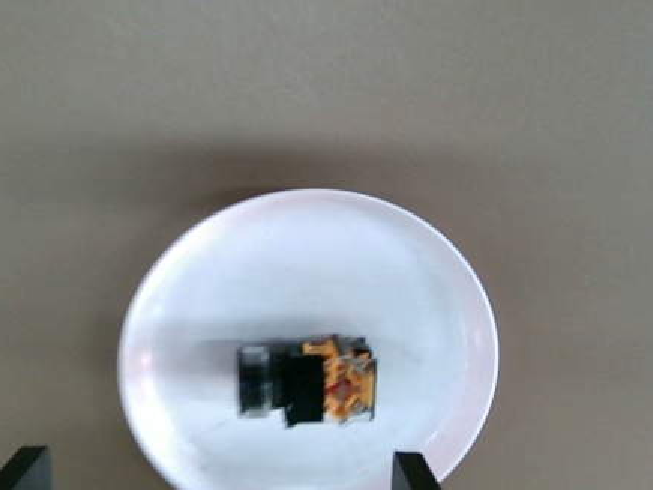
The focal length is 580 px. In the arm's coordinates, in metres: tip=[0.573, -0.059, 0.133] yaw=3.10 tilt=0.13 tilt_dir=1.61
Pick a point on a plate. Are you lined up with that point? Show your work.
Plate: at (306, 268)
Where the gripper would land: (237, 308)
Error right in the image ≈ 0.035 m
Error up in the image ≈ 0.020 m
Image right, in the arm's axes = (cos(yaw), sin(yaw)) = (cos(3.10), sin(3.10)) = (-0.999, 0.042)
Image up, in the arm's axes = (-sin(yaw), cos(yaw)) = (-0.042, -0.999)
Move = error right × image right + error up × image up = 0.035 × (-0.999, 0.042) + 0.020 × (-0.042, -0.999) = (-0.036, -0.019) m
Target = tip + move = (0.573, -0.059) + (-0.036, -0.019) = (0.537, -0.078) m
Distance to move = √((-0.036)² + (-0.019)²) = 0.041 m
Lined up (within 0.02 m)? 0.041 ≥ 0.02, so no
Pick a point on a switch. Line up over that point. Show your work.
Switch: at (309, 381)
Where the gripper would land: (237, 308)
Error right in the image ≈ 0.034 m
Error up in the image ≈ -0.027 m
Image right, in the arm's axes = (cos(yaw), sin(yaw)) = (cos(3.10), sin(3.10)) = (-0.999, 0.042)
Image up, in the arm's axes = (-sin(yaw), cos(yaw)) = (-0.042, -0.999)
Move = error right × image right + error up × image up = 0.034 × (-0.999, 0.042) + (-0.027) × (-0.042, -0.999) = (-0.033, 0.028) m
Target = tip + move = (0.573, -0.059) + (-0.033, 0.028) = (0.540, -0.031) m
Distance to move = √((-0.033)² + 0.028²) = 0.043 m
Lined up before moving (within 0.02 m)? 0.043 ≥ 0.02, so no
